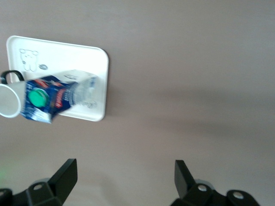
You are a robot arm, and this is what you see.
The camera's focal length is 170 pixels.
Distance from camera: which is greater, the cup seen at (8, 101) or the milk seen at (51, 98)?
Answer: cup
the depth at the spot at (97, 193), in cm? Roughly is fine.
Answer: 63
Does the spot at (36, 149) lie beyond 47 cm of the camera? Reply YES or NO.
Answer: YES.
Camera distance of the spot at (190, 158), in cm? Roughly is fine.
Answer: 52
